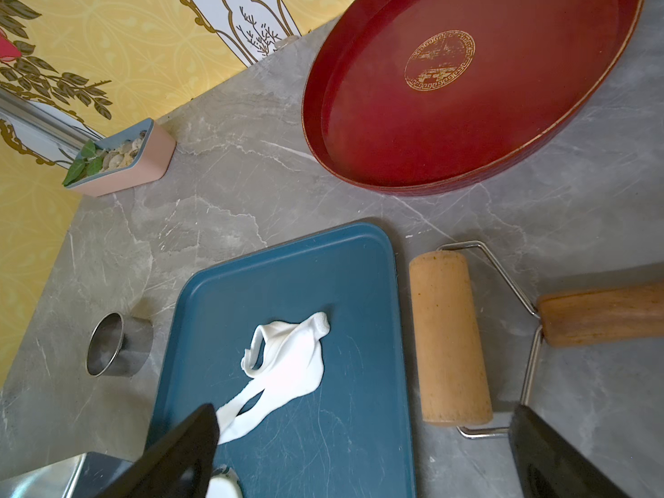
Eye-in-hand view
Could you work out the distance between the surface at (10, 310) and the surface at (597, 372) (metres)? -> ~0.897 m
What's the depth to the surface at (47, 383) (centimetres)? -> ~50.1 cm
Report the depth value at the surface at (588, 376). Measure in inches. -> ~6.3 in
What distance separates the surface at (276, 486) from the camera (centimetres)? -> ~23.6 cm
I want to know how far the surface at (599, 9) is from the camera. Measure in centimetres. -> ~22.5 cm
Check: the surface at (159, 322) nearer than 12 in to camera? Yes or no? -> No
